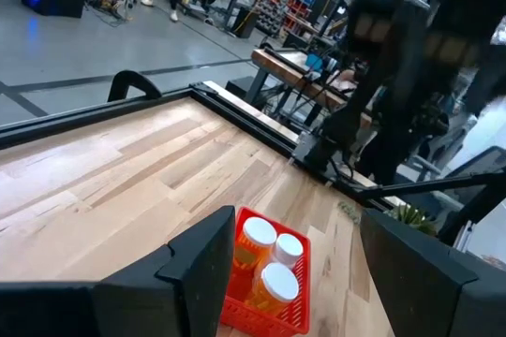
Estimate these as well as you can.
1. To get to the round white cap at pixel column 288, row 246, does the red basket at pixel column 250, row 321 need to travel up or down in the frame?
Up.
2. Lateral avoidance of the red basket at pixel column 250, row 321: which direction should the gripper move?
Right.
